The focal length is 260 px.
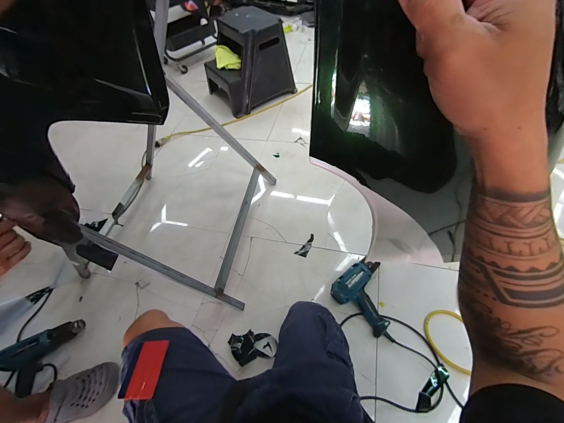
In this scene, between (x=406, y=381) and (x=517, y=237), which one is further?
(x=406, y=381)

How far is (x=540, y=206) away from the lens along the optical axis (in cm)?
16.1

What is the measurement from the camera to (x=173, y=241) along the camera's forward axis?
1.08 metres

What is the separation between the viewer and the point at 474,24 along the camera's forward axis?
0.12 m

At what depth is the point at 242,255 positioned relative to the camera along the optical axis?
1.02 meters

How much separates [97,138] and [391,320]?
68.71 inches

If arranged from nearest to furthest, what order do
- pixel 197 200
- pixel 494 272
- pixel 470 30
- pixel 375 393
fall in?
pixel 470 30, pixel 494 272, pixel 375 393, pixel 197 200

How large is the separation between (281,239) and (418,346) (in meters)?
0.57

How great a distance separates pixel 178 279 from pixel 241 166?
0.71 meters

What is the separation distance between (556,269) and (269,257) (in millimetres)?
871

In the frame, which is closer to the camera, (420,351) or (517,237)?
(517,237)

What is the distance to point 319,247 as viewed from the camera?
1.01 metres

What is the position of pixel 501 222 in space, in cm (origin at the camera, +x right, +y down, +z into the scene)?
(15.2, 0.8, 17.8)

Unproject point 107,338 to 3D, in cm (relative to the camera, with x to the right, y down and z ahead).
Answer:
(-59.4, 43.3, 87.9)

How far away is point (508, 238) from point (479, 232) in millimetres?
20

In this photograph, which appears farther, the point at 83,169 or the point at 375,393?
the point at 83,169

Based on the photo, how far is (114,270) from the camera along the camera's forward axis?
1.05 m

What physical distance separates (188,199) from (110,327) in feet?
1.90

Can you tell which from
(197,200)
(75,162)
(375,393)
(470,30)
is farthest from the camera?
(75,162)

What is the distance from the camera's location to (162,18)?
0.71 m

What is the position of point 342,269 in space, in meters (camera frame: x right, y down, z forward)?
(0.225, 0.213, 0.953)

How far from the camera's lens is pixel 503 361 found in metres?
0.22

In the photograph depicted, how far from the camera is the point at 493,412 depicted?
0.20 m
